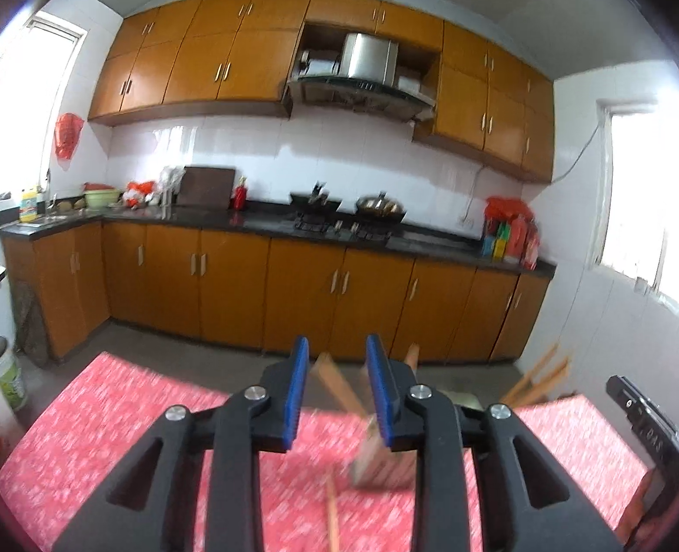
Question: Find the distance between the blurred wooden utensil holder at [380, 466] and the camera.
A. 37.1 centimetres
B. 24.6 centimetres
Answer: B

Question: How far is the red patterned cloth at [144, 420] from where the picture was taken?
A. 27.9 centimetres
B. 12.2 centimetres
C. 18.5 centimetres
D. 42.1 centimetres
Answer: A

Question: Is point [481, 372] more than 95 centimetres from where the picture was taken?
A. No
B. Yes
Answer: B

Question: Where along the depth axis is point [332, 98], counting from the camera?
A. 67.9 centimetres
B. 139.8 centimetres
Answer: B

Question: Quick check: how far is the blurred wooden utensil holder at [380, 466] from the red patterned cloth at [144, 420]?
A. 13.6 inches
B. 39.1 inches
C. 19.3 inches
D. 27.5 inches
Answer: A

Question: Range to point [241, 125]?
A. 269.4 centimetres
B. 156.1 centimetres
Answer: B

